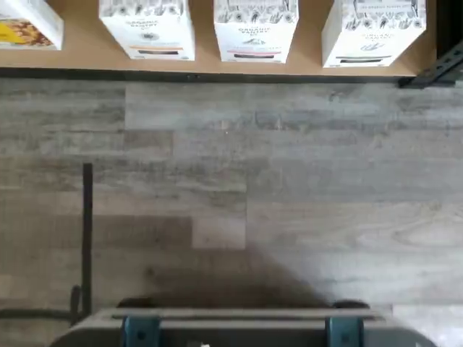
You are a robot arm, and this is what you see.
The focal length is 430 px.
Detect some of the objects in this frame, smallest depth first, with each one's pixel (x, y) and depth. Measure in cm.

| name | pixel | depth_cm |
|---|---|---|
| white tea box | [362, 33] | 64.1 |
| white tea box | [247, 30] | 65.7 |
| white tea box | [160, 30] | 68.3 |
| white tea box | [24, 24] | 70.6 |

